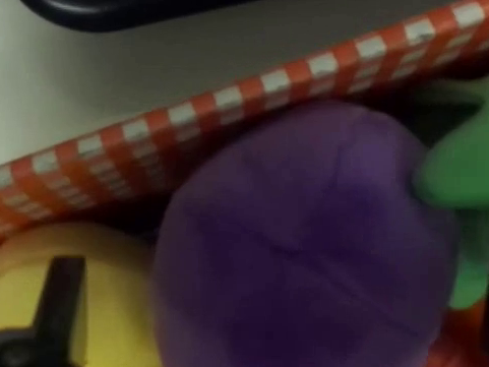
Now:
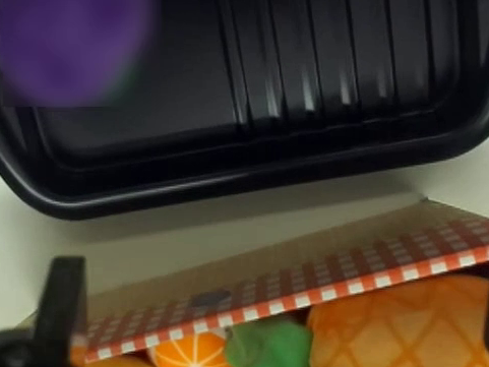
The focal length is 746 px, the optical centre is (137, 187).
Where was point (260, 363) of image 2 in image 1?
out of view
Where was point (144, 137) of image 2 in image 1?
out of view
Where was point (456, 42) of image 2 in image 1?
out of view
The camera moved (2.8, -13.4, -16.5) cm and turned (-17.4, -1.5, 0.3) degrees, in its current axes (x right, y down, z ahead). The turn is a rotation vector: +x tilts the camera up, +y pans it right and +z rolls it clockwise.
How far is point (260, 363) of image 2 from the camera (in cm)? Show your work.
Match in image 1: out of view, so can't triangulate
Depth ≈ 31.0 cm
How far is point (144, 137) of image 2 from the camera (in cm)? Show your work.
Match in image 1: out of view, so can't triangulate
Depth ≈ 38.0 cm
